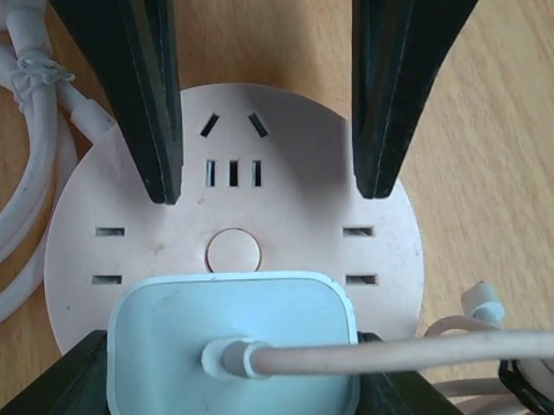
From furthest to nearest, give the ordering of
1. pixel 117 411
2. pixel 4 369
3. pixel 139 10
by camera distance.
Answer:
pixel 4 369 → pixel 139 10 → pixel 117 411

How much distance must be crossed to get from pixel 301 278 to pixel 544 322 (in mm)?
111

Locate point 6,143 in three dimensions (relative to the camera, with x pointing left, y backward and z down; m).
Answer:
(0.093, -0.159, -0.022)

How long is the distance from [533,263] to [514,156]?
3.7 cm

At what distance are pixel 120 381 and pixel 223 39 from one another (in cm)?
13.5

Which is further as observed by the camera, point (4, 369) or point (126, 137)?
point (4, 369)

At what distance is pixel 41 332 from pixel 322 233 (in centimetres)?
9.2

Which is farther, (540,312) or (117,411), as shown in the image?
(540,312)

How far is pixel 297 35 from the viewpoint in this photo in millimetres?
177

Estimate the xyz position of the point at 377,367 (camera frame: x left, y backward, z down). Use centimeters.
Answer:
(-1.4, -7.2, 2.3)

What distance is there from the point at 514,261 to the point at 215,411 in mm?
122

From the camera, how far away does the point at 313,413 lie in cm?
8.2

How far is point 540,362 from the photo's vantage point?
3.28 inches

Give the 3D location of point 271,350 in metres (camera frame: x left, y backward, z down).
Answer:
(0.001, -0.074, 0.021)

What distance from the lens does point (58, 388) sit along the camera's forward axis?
6.7cm

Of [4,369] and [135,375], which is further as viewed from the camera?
[4,369]

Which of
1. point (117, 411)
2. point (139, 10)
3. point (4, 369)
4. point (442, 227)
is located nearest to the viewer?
point (117, 411)

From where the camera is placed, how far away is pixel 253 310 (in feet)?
0.280

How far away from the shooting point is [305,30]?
0.178 m

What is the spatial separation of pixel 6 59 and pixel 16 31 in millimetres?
13

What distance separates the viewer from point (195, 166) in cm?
13.3

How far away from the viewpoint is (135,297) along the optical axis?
0.084 m

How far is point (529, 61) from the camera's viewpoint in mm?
183
